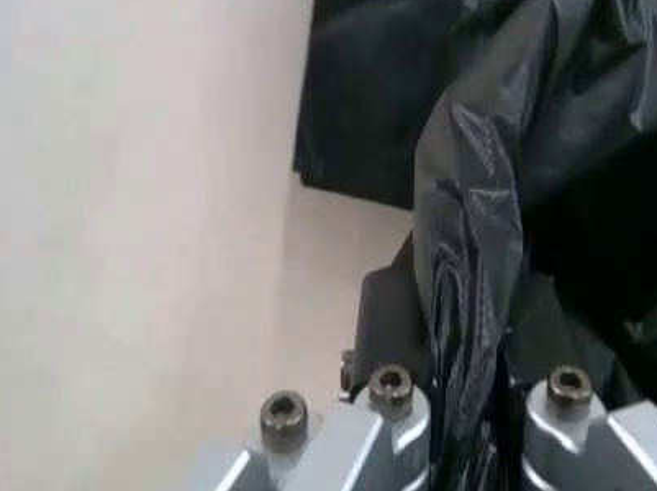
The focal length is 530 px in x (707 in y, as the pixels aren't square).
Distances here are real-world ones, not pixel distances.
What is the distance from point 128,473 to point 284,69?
297mm

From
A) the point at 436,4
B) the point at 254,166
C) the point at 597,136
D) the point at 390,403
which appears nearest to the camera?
the point at 390,403

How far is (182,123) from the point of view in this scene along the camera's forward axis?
434mm

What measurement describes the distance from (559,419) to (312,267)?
387mm

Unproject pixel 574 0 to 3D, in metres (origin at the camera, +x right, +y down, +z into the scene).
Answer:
(0.063, -0.047, 0.128)

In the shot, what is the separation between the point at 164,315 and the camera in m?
0.46

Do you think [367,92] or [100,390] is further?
[100,390]

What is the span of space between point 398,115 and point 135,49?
201 mm

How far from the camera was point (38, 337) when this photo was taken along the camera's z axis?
0.46 meters

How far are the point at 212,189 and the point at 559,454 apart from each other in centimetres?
39.1

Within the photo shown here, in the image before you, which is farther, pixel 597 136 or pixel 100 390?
pixel 100 390

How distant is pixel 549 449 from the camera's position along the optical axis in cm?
8.4

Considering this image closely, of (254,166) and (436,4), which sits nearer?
(436,4)

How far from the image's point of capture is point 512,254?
0.11m

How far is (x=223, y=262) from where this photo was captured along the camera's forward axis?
460mm

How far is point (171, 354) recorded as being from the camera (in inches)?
18.53

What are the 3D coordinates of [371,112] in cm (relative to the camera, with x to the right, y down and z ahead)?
(3.3, -7.3, 38.7)

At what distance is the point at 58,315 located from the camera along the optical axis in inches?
17.87

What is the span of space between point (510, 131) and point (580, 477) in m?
0.06

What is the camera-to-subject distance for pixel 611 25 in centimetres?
12.7

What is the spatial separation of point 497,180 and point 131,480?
18.11 inches

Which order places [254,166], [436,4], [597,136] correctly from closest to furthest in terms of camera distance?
1. [597,136]
2. [436,4]
3. [254,166]

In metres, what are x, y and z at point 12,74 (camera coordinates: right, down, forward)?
(-0.224, -0.092, 0.412)
